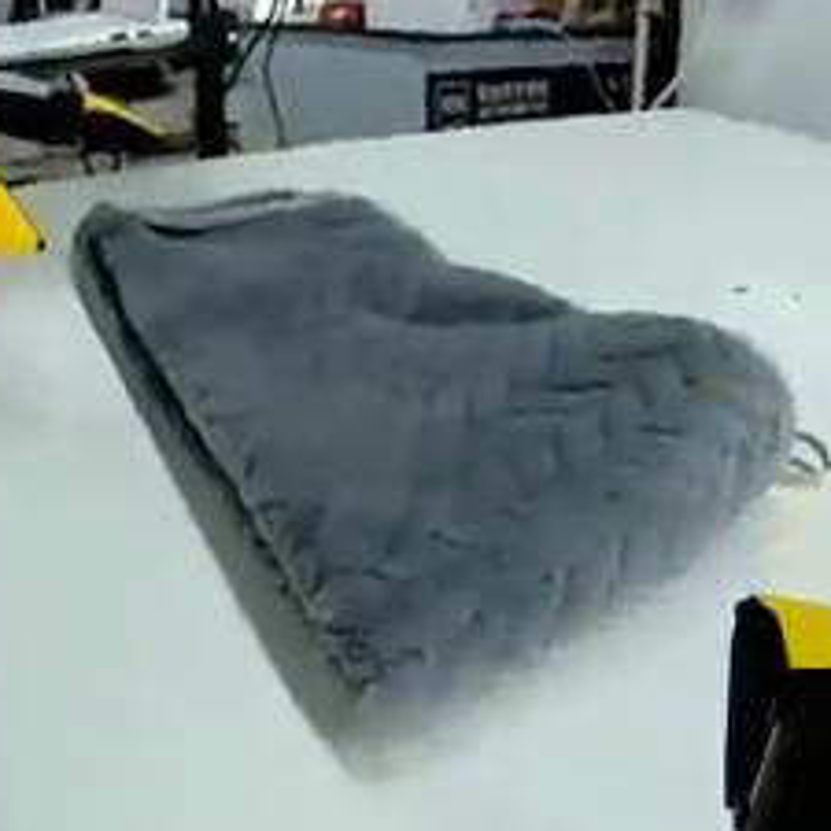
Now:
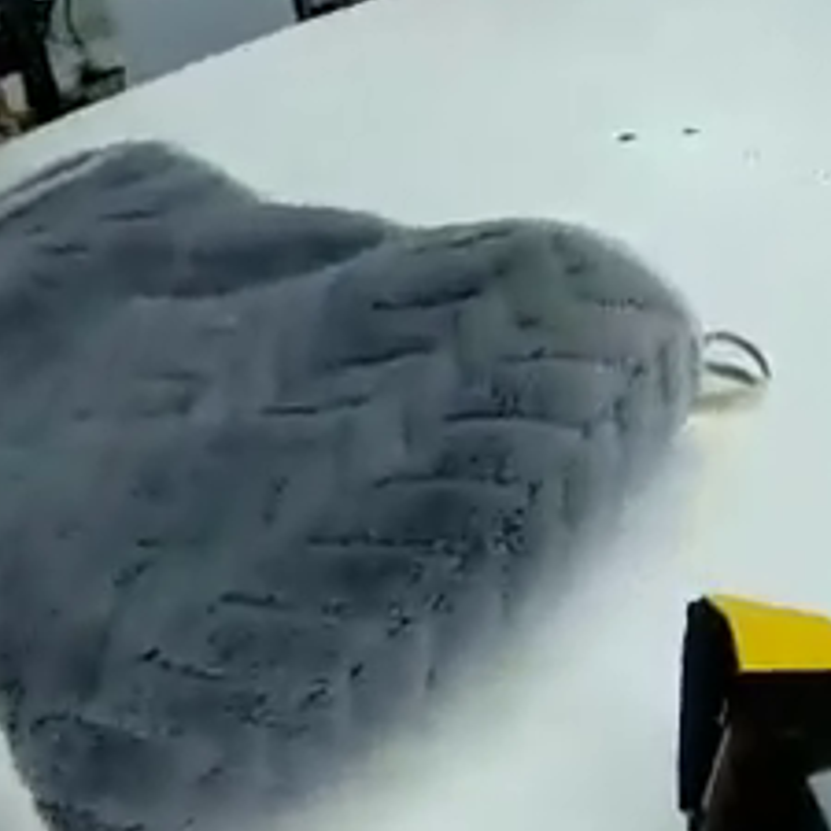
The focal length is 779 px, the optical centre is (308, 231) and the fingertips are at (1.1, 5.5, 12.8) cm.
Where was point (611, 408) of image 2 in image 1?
[737, 447]
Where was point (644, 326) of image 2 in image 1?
[766, 402]
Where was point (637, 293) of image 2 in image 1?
[765, 379]
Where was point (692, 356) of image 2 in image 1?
[786, 438]
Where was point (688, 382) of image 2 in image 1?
[780, 455]
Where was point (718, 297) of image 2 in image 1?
[802, 414]
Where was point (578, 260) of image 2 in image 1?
[728, 350]
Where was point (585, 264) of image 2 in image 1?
[733, 353]
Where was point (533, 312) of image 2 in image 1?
[694, 376]
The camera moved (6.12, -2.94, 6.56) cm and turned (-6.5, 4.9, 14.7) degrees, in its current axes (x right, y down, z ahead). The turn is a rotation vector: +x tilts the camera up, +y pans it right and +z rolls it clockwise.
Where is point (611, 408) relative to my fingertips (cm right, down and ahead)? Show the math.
In image 1: (737, 447)
Lens distortion: large, but it has little effect on this depth
Corrected for the turn = (737, 447) rotated by (6.5, -4.9, -14.7) degrees = (675, 248)
Parallax in y = 248 - 408 = -160 px
Pixels from centre = 248 - 231 = 17 px
Depth = (focal length * move down - pixels from centre * move ahead) / parallax = (779 * (-2.94) - 17 * 6.56) / (-160) = (-2290.26 - 111.52) / (-160) = -2401.78 / (-160) = 15.0 cm
Right of the camera: about 6.3 cm
Down from the camera: about 3.7 cm
From the fingertips = (right, down, depth) - fingertips = (6.3, 3.7, 15.0) - (1.1, 5.5, 12.8) = (5.2, -1.8, 2.2) cm
Would closing now pinch that exact spot? no
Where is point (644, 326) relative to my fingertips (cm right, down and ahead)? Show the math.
In image 1: (766, 402)
Lens distortion: large, but it has little effect on this depth
Corrected for the turn = (766, 402) rotated by (6.5, -4.9, -14.7) degrees = (693, 200)
Parallax in y = 200 - 326 = -126 px
Pixels from centre = 200 - 231 = -31 px
Depth = (focal length * move down - pixels from centre * move ahead) / parallax = (779 * (-2.94) - (-31) * 6.56) / (-126) = (-2290.26 - (-203.36)) / (-126) = -2086.9 / (-126) = 16.6 cm
Right of the camera: about 7.7 cm
Down from the camera: about 2.2 cm
From the fingertips = (right, down, depth) - fingertips = (7.7, 2.2, 16.6) - (1.1, 5.5, 12.8) = (6.6, -3.3, 3.8) cm
Would closing now pinch that exact spot? no
